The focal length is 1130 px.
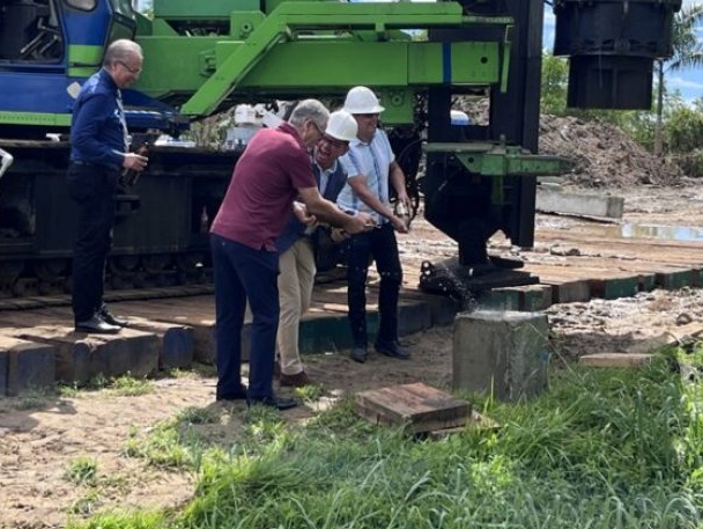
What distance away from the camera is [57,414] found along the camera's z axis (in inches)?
227

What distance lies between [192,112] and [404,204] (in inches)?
75.6

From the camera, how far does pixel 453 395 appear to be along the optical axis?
5.90 meters

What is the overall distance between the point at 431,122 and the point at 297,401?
3.41 metres

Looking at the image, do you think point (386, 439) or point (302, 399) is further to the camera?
point (302, 399)

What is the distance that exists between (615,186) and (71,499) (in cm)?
3378

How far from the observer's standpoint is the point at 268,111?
9844mm

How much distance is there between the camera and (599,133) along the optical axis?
40189 mm

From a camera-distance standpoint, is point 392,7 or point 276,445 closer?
point 276,445

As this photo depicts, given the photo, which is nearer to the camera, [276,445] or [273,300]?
[276,445]

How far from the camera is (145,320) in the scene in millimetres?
7582

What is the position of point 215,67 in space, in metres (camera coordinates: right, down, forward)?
(-1.05, -1.52, 8.69)

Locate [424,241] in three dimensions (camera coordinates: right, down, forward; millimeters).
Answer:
(1023, -323, 15721)

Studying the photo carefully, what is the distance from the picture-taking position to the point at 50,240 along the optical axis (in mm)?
8282

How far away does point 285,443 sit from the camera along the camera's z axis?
5.04 metres

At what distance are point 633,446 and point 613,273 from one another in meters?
5.78

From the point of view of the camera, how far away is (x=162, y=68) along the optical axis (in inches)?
351

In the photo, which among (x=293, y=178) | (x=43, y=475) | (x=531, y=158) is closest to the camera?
(x=43, y=475)

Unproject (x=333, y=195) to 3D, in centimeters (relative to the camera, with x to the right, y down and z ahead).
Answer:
(-12, -45, 724)

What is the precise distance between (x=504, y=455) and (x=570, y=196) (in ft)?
63.2

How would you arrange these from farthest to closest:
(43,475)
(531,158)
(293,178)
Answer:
(531,158)
(293,178)
(43,475)

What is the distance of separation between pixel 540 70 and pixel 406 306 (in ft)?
6.97

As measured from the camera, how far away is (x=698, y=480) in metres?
4.72
